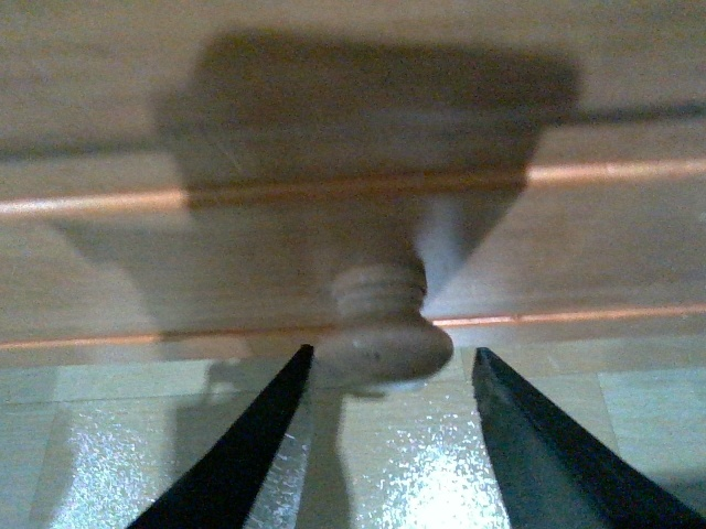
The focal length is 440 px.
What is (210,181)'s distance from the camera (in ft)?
0.220

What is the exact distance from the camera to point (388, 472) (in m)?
0.435

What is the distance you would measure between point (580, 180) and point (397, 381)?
48mm

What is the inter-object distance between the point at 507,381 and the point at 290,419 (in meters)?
0.042

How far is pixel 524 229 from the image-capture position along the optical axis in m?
0.079

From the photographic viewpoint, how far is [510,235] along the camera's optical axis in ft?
0.267

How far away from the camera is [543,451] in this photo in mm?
72

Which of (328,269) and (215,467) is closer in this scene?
(215,467)

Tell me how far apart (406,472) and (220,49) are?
1.460 feet

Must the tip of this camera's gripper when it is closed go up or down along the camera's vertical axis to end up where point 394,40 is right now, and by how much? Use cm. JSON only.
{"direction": "up", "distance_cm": 5.3}

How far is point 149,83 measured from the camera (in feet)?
0.208

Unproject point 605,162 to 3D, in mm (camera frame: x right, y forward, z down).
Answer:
(38, 66, -16)

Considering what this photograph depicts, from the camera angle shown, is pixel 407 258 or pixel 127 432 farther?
pixel 127 432

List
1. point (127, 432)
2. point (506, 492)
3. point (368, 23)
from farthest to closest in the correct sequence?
point (127, 432) → point (506, 492) → point (368, 23)

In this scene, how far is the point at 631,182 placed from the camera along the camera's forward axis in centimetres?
6.8

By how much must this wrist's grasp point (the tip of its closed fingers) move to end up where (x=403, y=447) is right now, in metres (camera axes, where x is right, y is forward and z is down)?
(0.042, 0.344, 0.158)

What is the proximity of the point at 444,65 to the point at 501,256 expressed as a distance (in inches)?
1.63

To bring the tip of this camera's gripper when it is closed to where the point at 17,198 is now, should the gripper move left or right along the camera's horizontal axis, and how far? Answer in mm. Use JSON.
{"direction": "left", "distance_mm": 61}

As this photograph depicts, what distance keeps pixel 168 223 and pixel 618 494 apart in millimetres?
80

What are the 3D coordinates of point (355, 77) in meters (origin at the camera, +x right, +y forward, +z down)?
(0.000, 0.064, -0.028)

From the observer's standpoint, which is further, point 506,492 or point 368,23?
point 506,492

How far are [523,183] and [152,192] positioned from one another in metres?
0.058

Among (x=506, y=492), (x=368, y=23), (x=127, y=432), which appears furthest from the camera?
(x=127, y=432)

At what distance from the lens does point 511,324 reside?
0.143 meters

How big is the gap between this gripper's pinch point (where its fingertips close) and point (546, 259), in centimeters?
4.1

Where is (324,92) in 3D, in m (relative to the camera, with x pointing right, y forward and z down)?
(-0.004, 0.065, -0.027)

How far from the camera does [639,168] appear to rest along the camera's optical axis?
0.219 ft
